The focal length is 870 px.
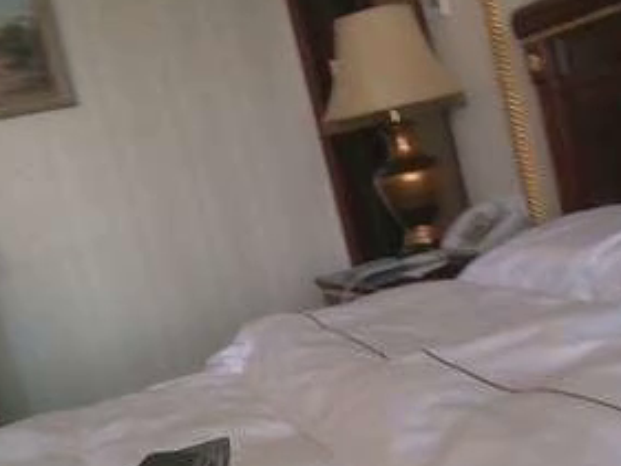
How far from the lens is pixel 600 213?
6.099ft

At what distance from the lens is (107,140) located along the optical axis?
11.975 ft

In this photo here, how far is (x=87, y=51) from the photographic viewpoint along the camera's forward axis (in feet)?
11.905

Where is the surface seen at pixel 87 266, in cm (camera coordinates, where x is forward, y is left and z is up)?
(362.4, 90.0, -13.6)

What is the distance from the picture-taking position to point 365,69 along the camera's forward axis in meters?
2.516

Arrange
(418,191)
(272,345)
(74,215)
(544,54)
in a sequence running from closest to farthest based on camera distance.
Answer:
(272,345) → (544,54) → (418,191) → (74,215)

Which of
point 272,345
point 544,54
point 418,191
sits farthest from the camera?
point 418,191

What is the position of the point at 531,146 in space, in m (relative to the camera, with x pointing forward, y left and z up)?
(2.398, -0.623, 0.243)

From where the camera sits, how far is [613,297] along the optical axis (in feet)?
4.829

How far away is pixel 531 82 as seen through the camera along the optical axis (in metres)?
2.318

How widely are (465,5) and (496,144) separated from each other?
41.9cm

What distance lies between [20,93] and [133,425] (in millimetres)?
2431

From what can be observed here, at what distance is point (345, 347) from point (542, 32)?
1170 millimetres

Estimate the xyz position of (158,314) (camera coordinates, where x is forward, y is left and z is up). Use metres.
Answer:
(3.711, 0.633, -0.345)

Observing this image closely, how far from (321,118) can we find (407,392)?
9.796 feet

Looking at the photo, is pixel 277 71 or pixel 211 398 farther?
pixel 277 71

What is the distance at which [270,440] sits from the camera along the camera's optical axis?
112.7 cm

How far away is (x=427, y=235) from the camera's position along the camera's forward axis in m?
2.623

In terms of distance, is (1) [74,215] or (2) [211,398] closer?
(2) [211,398]

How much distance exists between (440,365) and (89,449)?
0.609 metres

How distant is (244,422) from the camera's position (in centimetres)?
123.7

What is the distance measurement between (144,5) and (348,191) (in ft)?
3.791
